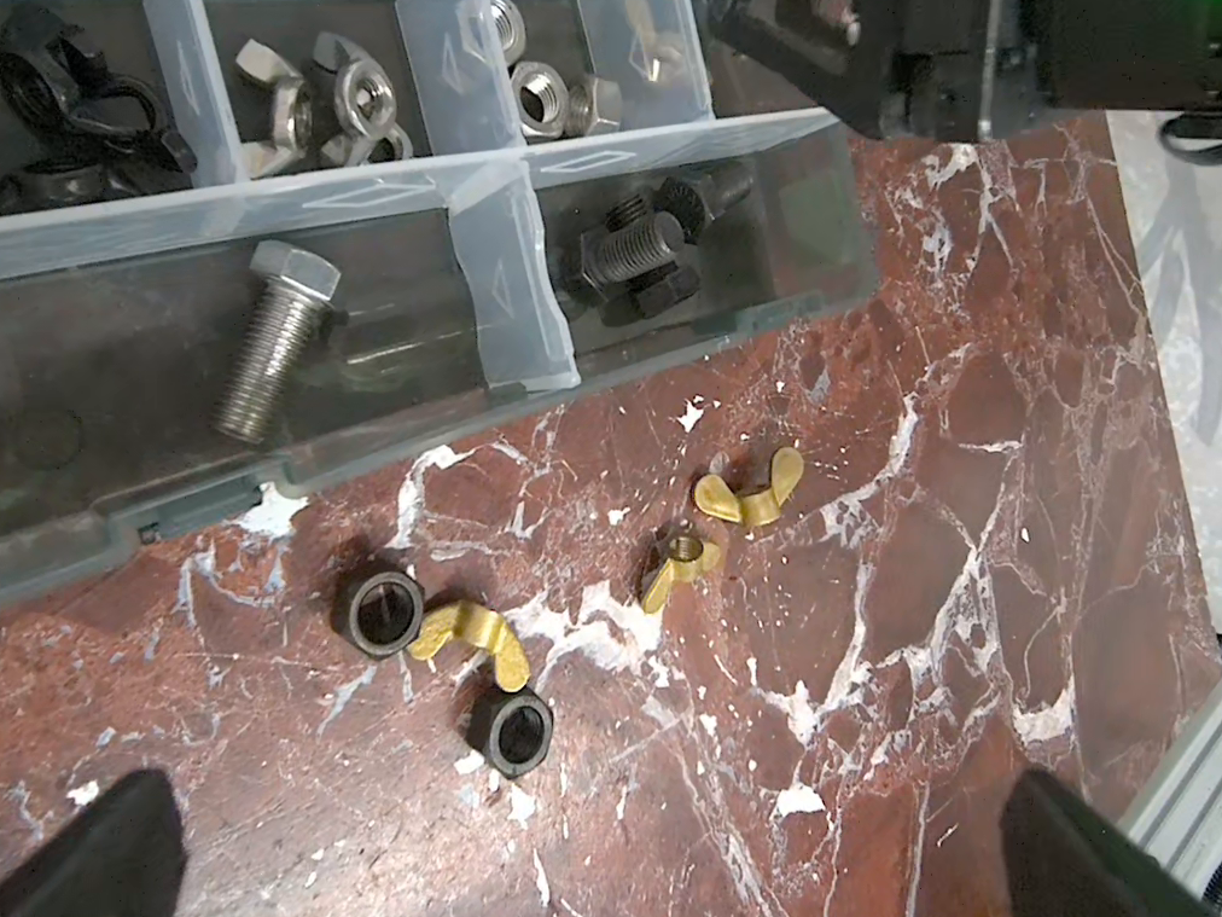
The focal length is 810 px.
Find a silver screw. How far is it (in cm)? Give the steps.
Pixel: (274, 338)
Edge pixels: (251, 444), (300, 249)
Span in the image = √((300 − 251)² + (444 − 249)²) = 201 px
Physical span ≈ 5.1 cm
Distance = focal length × physical span / span in the image = 810 × 5.1 / 201 = 20.6 cm
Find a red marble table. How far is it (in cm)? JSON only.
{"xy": [826, 891], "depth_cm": 34.2}
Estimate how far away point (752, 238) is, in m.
0.345
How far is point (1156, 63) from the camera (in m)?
0.182
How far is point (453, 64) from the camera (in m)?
0.238
